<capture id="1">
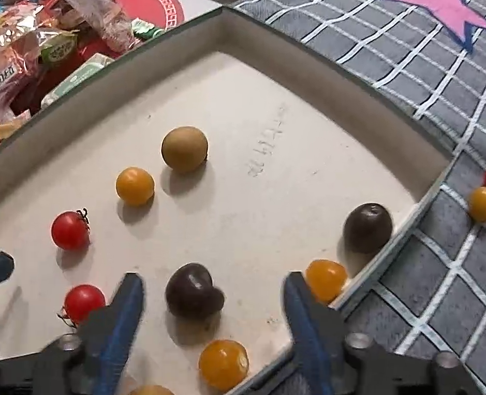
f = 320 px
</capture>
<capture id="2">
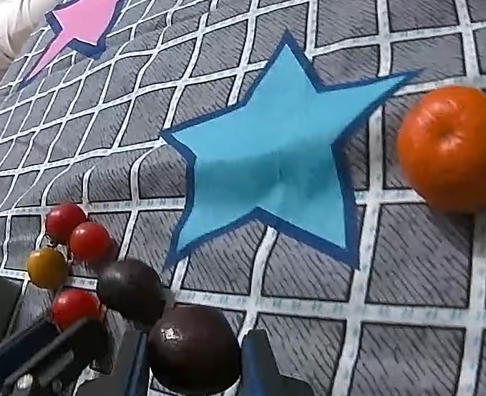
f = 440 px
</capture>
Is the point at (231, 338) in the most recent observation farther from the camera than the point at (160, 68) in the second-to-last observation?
nope
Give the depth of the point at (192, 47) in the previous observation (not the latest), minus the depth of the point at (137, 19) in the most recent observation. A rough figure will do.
-101 millimeters
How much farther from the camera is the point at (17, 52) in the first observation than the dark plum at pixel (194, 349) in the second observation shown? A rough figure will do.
311 millimeters
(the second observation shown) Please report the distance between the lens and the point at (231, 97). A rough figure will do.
~222 millimeters
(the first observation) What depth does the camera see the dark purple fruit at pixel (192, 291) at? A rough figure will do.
~138 millimeters
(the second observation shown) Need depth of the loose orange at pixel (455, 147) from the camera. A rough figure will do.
~114 millimeters
